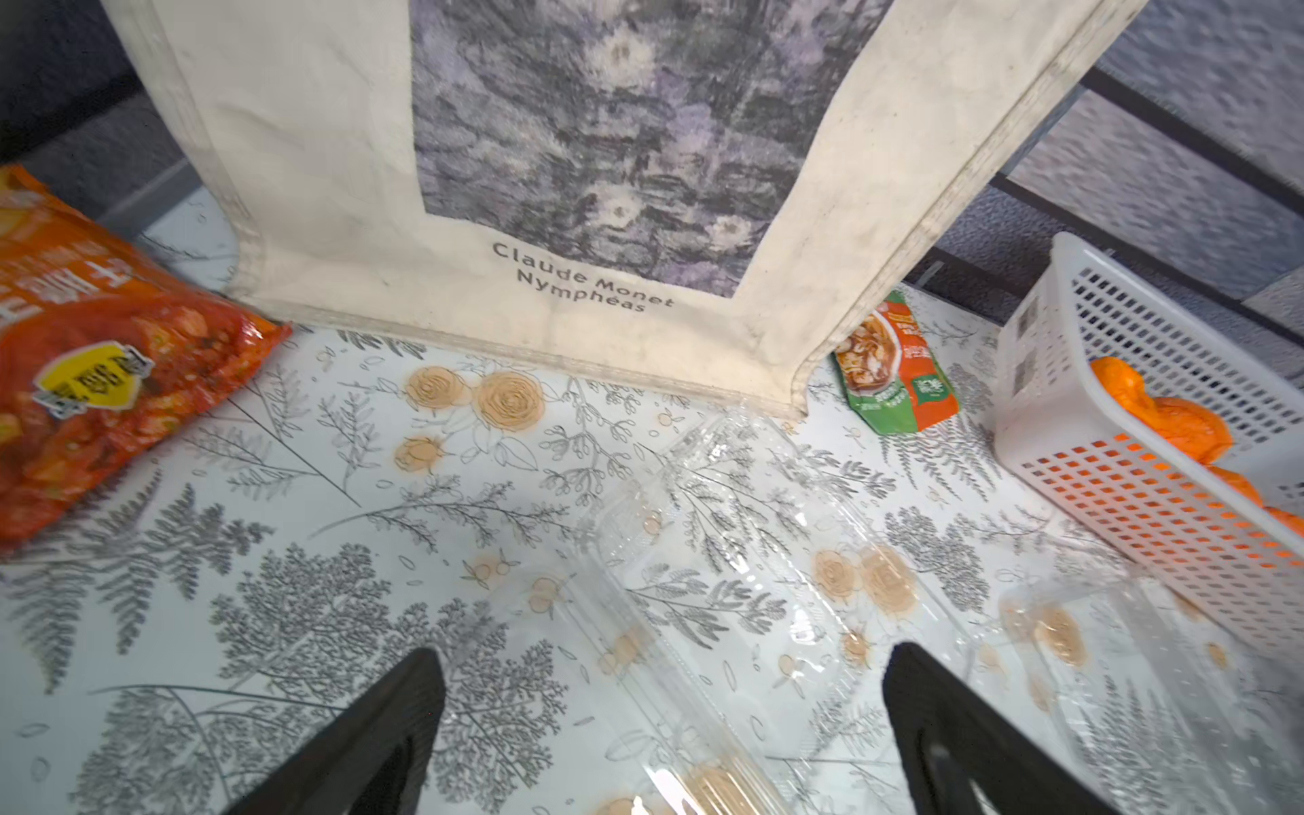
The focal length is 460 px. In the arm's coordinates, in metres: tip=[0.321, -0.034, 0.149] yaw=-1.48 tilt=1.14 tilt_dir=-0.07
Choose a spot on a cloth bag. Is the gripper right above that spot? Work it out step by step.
Cloth bag: at (622, 191)
Spot straight below the gripper: (553, 718)
Error right in the picture ≈ -0.015 m, after correcting for the viewing angle (in raw pixels, the point is right of the landing spot)
Error up in the picture ≈ 0.182 m
Picture right, in the arm's axes = (cos(yaw), sin(yaw)) = (cos(-1.48), sin(-1.48)) = (0.091, -0.996)
Picture up, in the arm's axes = (-sin(yaw), cos(yaw)) = (0.996, 0.091)
Move = error right × picture right + error up × picture up = -0.015 × (0.091, -0.996) + 0.182 × (0.996, 0.091) = (0.180, 0.032) m
Goal = tip + move = (0.321, -0.034) + (0.180, 0.032) = (0.501, -0.002) m
Distance to move = √(0.180² + 0.032²) = 0.183 m
Lined up (within 0.02 m)? 0.183 ≥ 0.02, so no
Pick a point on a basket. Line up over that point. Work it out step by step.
Basket: at (1080, 448)
Spot straight below the gripper: (553, 718)
Error right in the picture ≈ 0.350 m
Error up in the picture ≈ 0.160 m
Picture right, in the arm's axes = (cos(yaw), sin(yaw)) = (cos(-1.48), sin(-1.48)) = (0.091, -0.996)
Picture up, in the arm's axes = (-sin(yaw), cos(yaw)) = (0.996, 0.091)
Move = error right × picture right + error up × picture up = 0.350 × (0.091, -0.996) + 0.160 × (0.996, 0.091) = (0.191, -0.334) m
Goal = tip + move = (0.321, -0.034) + (0.191, -0.334) = (0.512, -0.368) m
Distance to move = √(0.191² + (-0.334)²) = 0.385 m
Lined up before the move (within 0.02 m)? 0.385 ≥ 0.02, so no
